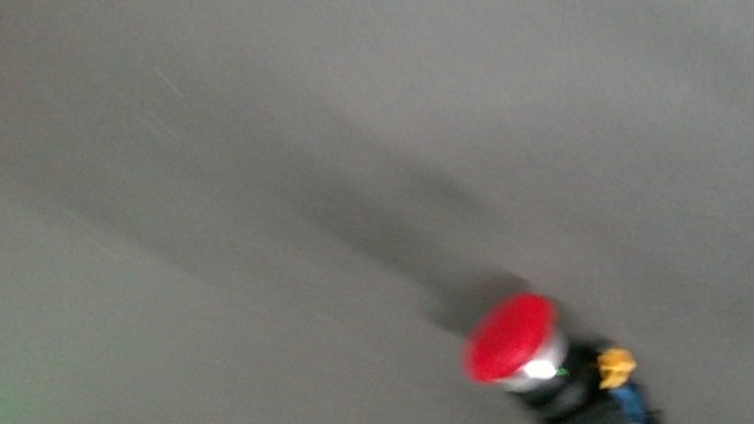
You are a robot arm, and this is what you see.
Q: Quick question, how long is the red-capped button at (509,336)? Tell me briefly.
A: The overall length of the red-capped button at (509,336) works out to 1.5 in.
Q: please estimate depth for the red-capped button at (509,336)
Tell me briefly.
A: The distance between the lens and the red-capped button at (509,336) is 8.4 in.
